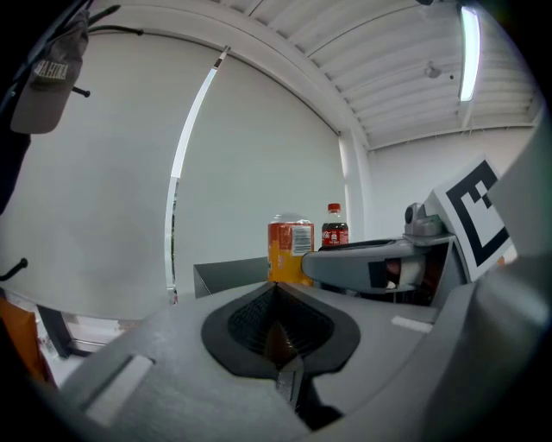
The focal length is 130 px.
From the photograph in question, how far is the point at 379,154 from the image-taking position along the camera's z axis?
206.6cm

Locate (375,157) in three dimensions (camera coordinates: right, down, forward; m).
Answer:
(2.033, -1.275, 2.117)

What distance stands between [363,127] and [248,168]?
2527mm

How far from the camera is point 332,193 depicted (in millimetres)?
1331

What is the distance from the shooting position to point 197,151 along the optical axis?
524mm

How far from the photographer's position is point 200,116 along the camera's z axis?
517 mm

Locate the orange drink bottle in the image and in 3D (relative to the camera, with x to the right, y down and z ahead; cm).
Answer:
(291, 250), at (1.9, 3.7, 15.5)

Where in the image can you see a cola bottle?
(335,231)

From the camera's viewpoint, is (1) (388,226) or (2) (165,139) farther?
(1) (388,226)

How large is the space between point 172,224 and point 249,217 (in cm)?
37.4

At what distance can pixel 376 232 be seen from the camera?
6.681ft

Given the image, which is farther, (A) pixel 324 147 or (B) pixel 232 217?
(A) pixel 324 147

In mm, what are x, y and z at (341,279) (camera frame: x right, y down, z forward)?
(56, 51, 99)

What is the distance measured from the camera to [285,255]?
0.155 m

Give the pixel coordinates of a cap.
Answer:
[56,78]

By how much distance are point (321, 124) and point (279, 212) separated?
1.351 meters

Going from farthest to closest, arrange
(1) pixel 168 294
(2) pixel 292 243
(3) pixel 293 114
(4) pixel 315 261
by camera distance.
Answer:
1. (3) pixel 293 114
2. (1) pixel 168 294
3. (2) pixel 292 243
4. (4) pixel 315 261

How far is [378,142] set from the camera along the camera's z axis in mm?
1973

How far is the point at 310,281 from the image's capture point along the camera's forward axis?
0.511ft

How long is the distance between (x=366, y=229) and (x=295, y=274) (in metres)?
1.814
